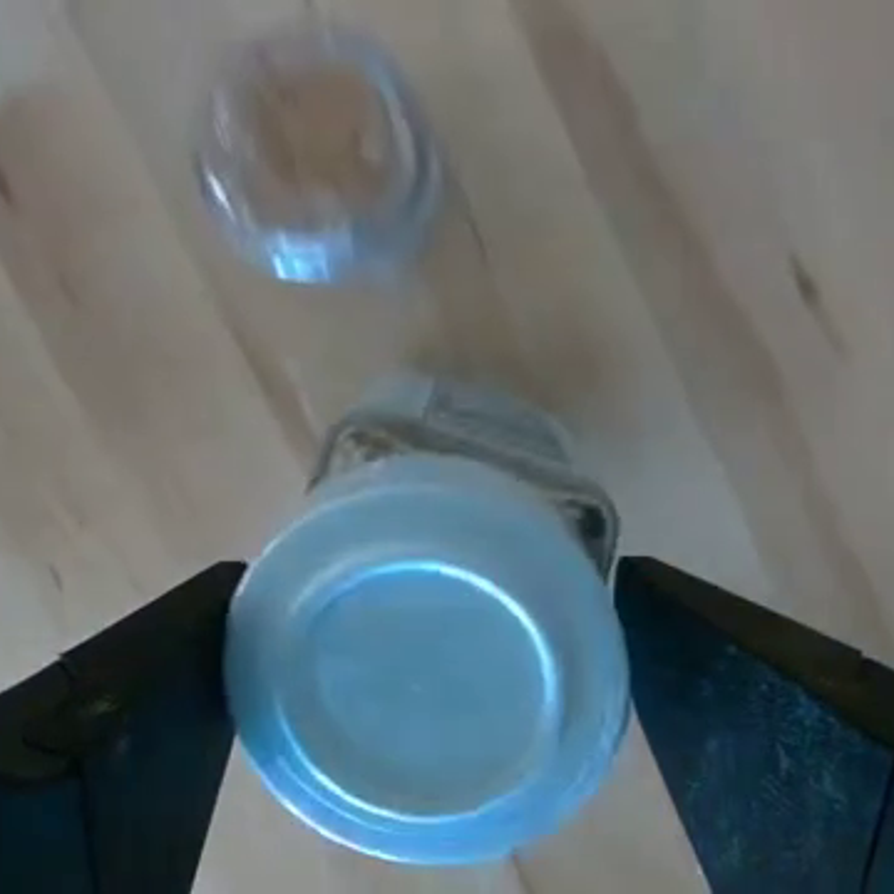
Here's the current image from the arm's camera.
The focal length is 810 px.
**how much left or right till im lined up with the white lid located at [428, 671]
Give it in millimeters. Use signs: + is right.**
-3

